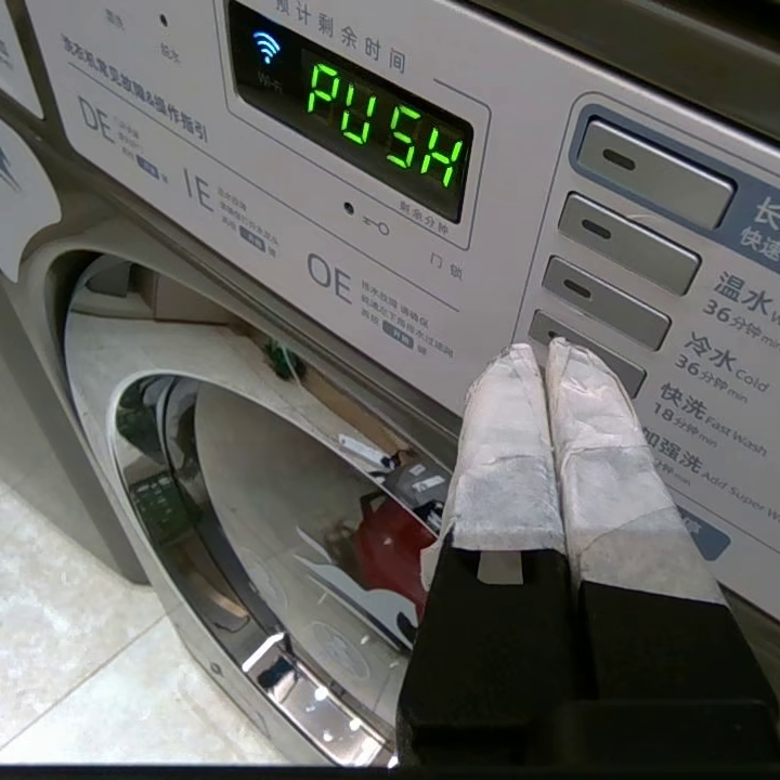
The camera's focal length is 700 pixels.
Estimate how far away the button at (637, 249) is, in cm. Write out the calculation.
True size ~ 2.8 cm
Edges: (563, 210), (693, 278)
Size in pixels = sqrt((693 - 563)**2 + (278 - 210)**2) = 147 px
Depth = focal length * true size / size in pixels = 700 * 2.8 / 147 = 13.3 cm
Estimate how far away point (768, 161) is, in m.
0.108
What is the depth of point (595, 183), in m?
0.128
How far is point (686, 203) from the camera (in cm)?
12.0
